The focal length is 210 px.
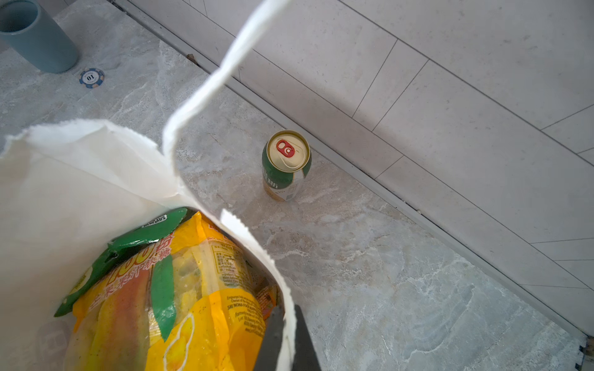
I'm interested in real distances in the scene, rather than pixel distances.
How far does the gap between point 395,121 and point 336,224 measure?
0.17 meters

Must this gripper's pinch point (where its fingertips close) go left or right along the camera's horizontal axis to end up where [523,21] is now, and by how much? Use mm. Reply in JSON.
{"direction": "right", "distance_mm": 177}

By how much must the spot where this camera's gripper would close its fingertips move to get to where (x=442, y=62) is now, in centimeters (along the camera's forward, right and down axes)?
(11.1, 15.4, -17.7)

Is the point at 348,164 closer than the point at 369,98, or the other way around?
the point at 369,98

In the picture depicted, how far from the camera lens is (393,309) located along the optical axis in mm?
332

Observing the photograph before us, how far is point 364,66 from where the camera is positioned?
0.836ft

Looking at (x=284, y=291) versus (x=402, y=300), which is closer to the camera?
(x=284, y=291)

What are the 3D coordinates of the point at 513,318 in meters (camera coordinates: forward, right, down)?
(0.344, 0.377, 0.183)

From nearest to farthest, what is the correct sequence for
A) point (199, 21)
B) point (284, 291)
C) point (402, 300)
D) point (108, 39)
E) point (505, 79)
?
point (284, 291), point (505, 79), point (402, 300), point (199, 21), point (108, 39)

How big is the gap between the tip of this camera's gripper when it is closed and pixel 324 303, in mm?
260

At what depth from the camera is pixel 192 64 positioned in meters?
0.41

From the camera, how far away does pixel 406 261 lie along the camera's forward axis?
0.35m

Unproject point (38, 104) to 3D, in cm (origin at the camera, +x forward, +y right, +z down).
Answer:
(36.9, -43.7, -16.1)

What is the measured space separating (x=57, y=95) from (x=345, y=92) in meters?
0.50

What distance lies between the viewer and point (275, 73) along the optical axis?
0.35 metres

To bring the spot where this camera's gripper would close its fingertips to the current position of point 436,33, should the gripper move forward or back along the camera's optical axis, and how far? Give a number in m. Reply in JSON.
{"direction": "forward", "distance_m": 0.097}

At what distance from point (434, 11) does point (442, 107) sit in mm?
92

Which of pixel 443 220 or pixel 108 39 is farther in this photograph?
pixel 108 39

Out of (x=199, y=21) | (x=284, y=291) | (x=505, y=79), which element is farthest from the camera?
(x=199, y=21)

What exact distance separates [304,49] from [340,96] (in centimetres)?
7.9

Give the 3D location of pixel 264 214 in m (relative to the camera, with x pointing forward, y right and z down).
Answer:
(0.352, -0.037, 0.023)

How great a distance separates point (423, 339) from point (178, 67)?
62.6 cm

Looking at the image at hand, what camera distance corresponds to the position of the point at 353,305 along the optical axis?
329 mm

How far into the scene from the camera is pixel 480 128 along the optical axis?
8.97 inches

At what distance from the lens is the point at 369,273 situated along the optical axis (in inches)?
13.50

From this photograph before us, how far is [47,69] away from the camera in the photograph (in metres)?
0.38

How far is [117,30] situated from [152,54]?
3.63 inches
